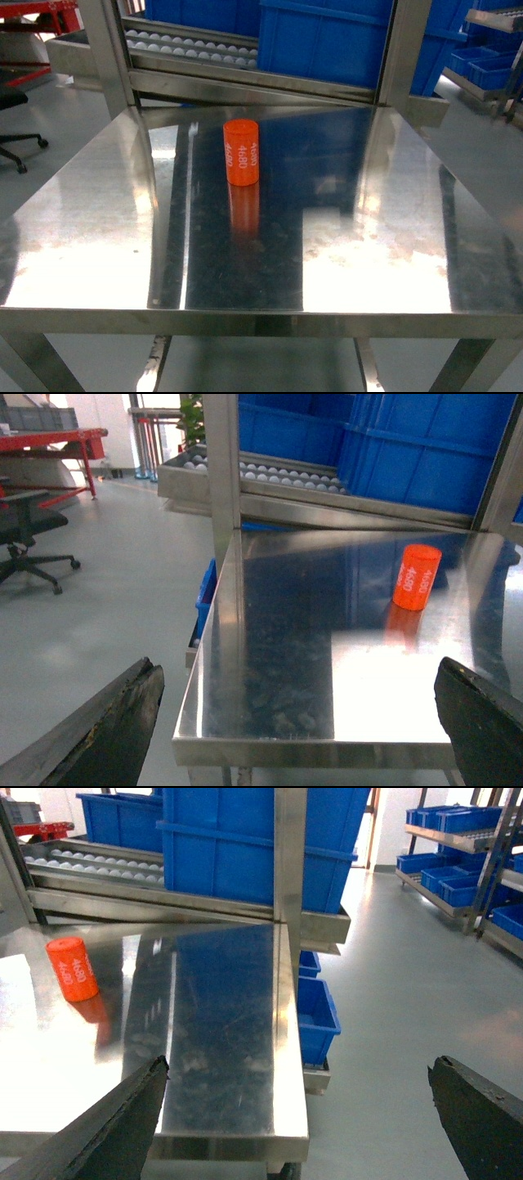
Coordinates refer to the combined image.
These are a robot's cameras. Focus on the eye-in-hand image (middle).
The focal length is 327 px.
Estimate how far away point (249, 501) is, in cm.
74.2
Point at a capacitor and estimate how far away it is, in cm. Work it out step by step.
Pixel: (416, 576)
Opposite edges: (404, 609), (426, 545)
Apparent size = √((426 - 404)² + (609 - 545)²) = 68 px
Real size ≈ 9.5 cm
Depth = focal length × real size / apparent size = 327 × 9.5 / 68 = 45.7 cm
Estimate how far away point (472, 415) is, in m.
0.722
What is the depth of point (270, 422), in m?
1.146
